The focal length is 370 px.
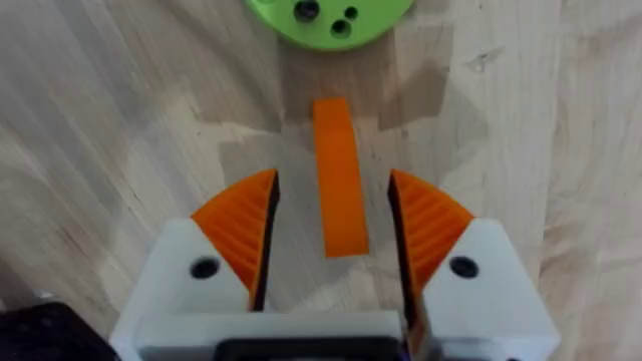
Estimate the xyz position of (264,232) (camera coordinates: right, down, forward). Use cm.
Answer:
(-2.9, 2.8, 17.8)

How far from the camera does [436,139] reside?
0.235 m

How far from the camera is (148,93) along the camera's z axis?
0.681ft

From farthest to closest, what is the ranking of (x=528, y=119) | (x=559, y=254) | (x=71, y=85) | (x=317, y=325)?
1. (x=559, y=254)
2. (x=528, y=119)
3. (x=71, y=85)
4. (x=317, y=325)

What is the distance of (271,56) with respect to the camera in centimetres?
20.0

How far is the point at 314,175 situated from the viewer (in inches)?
9.63

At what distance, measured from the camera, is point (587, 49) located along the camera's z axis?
0.208 m

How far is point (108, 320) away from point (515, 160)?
34.6 centimetres

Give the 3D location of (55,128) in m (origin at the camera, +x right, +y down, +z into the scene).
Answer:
(-0.159, -0.027, 0.215)

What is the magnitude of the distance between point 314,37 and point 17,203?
0.226m

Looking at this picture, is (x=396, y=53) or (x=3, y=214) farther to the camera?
(x=3, y=214)

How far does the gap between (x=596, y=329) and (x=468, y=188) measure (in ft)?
0.803

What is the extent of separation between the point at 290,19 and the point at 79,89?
12.8 centimetres

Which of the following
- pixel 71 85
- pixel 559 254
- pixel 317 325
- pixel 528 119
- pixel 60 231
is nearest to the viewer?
pixel 317 325

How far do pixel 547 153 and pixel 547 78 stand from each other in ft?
0.180

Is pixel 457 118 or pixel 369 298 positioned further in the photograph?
pixel 369 298

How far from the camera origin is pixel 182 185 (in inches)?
9.54

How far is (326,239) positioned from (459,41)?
130 mm

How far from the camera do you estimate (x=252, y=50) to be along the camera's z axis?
0.650 ft

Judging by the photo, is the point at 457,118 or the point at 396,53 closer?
the point at 396,53

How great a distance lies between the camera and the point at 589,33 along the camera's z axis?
0.667 feet

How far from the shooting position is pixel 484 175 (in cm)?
25.3

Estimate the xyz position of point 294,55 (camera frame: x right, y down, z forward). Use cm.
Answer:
(-1.7, -6.6, 20.1)
